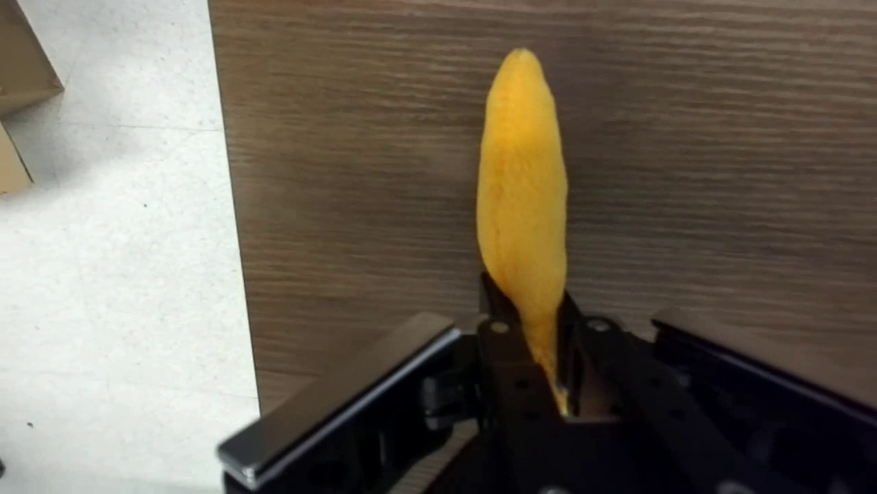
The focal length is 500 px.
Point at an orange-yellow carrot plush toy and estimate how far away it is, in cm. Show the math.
Pixel: (522, 172)
Endpoints: (476, 216), (565, 217)
Size in the image = √((565 - 476)² + (217 - 216)²) = 89 px
Actual size ≈ 2.6 cm
Depth = focal length · actual size / size in the image = 500 · 2.6 / 89 = 14.6 cm
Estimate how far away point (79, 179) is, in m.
1.038
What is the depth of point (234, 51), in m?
0.178
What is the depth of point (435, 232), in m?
0.196
